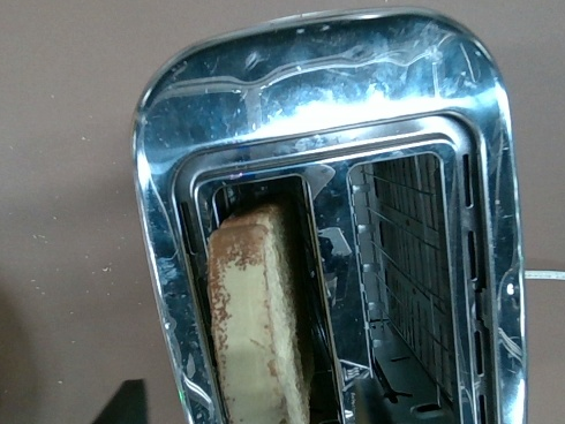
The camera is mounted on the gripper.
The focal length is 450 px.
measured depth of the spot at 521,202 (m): 0.36
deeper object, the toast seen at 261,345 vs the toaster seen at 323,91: toaster
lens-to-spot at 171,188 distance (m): 0.17
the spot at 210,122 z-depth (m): 0.17
